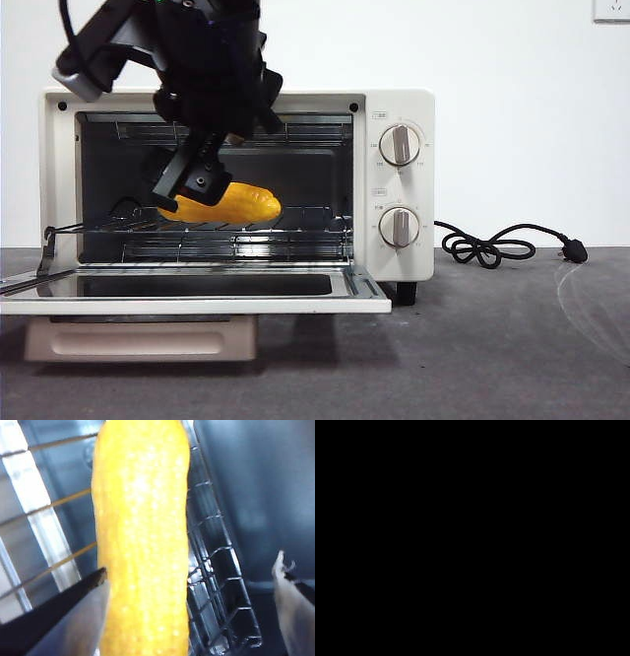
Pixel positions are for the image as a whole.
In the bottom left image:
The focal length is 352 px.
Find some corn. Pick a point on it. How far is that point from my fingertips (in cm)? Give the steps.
Where the fingertips would meet: pixel (194, 577), depth ~ 13.4 cm
Corn: pixel (142, 549), depth ~ 14.4 cm
Ahead = object depth - fingertip depth = 14.4 - 13.4 = 1.0 cm
Right of the fingertips ~ -2.1 cm
Down from the fingertips ~ -0.9 cm
Distance = sqrt(ahead**2 + right**2 + down**2) = sqrt(1.0**2 + (-2.1)**2 + (-0.9)**2) = 2.5 cm
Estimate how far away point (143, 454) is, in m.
0.14
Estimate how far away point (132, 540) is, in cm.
14.4
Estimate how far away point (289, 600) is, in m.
0.11
